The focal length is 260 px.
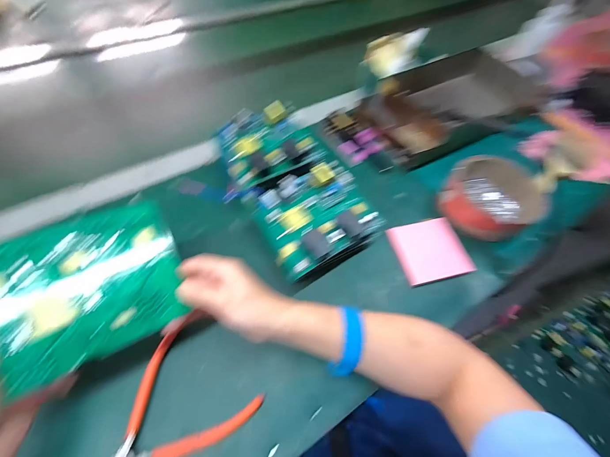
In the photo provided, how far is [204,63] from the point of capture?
0.652 metres

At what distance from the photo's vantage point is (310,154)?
38.4 centimetres

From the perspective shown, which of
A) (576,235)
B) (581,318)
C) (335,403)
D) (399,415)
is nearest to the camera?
(335,403)

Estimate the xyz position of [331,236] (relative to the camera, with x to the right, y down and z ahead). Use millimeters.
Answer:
(31, 9, 309)

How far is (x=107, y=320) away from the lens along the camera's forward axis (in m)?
0.221

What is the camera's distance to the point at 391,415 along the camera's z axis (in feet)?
1.324

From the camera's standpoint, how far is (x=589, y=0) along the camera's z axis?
0.758 metres

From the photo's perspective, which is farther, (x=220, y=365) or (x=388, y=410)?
(x=388, y=410)

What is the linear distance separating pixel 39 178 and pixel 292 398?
71.3cm

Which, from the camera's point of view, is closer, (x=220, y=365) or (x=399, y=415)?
(x=220, y=365)

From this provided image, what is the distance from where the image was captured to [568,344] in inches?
28.05

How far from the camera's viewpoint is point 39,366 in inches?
7.80

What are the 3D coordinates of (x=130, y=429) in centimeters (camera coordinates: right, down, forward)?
(-16.1, 18.6, 24.4)

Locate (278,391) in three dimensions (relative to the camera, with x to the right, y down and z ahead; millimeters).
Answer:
(-27, 169, 274)

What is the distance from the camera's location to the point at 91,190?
39.8 centimetres

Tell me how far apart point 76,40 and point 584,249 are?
167.8cm

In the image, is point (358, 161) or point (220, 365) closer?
point (220, 365)

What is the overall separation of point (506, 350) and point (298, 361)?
0.714m

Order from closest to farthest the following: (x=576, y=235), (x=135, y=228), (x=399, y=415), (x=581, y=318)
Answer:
(x=135, y=228) < (x=399, y=415) < (x=581, y=318) < (x=576, y=235)

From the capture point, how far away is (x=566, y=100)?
1.619 ft

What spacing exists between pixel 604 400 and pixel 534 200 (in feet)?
2.294

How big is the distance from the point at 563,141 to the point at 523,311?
2.165ft

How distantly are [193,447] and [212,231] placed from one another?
23.6cm
